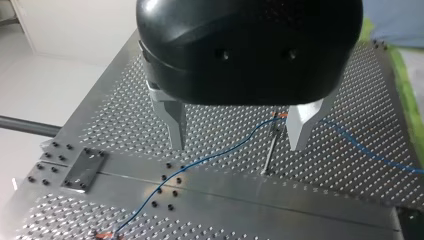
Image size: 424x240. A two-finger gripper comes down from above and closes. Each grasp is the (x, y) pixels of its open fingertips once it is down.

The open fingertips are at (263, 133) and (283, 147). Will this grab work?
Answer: Yes

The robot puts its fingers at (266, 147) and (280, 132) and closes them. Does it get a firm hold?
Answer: Yes

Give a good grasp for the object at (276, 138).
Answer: [[264, 131], [283, 148]]

